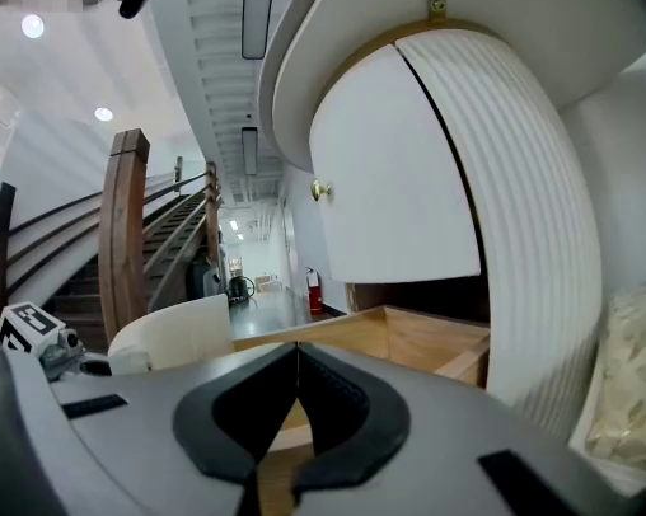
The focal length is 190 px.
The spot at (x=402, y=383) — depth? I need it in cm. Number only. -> 7
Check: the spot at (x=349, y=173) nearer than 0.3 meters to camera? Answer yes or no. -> yes
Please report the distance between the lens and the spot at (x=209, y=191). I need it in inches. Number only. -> 102
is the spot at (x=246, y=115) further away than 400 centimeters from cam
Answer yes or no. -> no
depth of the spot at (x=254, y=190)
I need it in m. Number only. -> 3.65
